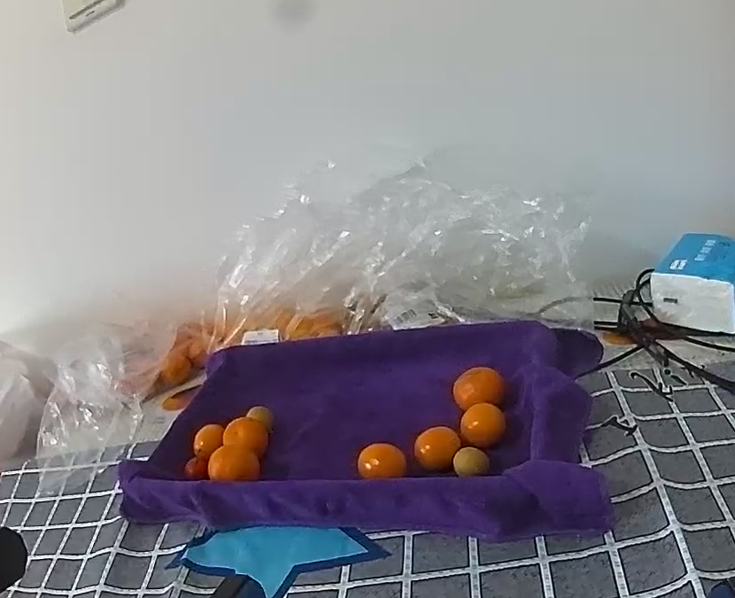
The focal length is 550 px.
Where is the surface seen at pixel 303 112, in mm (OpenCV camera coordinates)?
(-82, -220, 614)

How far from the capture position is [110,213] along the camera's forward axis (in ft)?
2.270

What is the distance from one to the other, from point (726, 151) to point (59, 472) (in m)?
0.838

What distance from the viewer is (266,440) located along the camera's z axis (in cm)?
44.6

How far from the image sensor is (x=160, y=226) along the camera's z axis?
27.21 inches

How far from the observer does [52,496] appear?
48.9 centimetres

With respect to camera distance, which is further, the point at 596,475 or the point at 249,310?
the point at 249,310

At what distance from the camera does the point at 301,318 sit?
61.3cm

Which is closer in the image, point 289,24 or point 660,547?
point 660,547

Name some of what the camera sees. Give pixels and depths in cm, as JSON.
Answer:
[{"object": "blue-and-white box", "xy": [702, 281], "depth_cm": 45.0}]

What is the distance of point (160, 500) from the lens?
40.0cm

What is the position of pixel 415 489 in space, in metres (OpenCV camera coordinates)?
(0.029, 0.120, 0.329)

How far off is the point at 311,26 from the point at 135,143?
0.262 meters

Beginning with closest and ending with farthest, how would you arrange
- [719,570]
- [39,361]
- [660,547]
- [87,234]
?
[719,570] → [660,547] → [87,234] → [39,361]

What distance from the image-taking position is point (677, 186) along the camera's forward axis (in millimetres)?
575

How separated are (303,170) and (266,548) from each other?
0.433 m

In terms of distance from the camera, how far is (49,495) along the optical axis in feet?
1.610

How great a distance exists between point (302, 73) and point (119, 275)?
368mm
